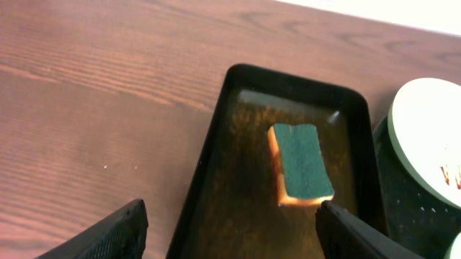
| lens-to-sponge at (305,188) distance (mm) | 232 |
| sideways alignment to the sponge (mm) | 72 right |
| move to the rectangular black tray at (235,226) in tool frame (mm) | 4 right / 116 down / 95 forward |
